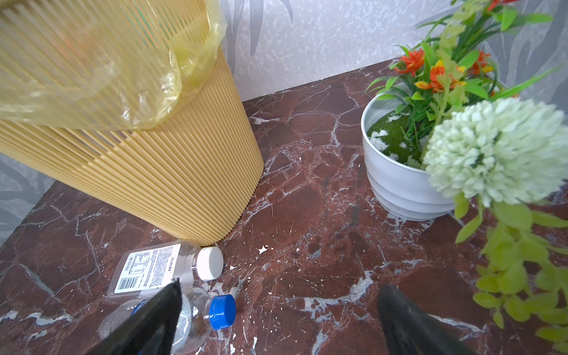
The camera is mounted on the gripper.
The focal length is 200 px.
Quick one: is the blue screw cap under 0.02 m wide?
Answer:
no
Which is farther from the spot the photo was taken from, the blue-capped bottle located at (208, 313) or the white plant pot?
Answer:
the blue-capped bottle
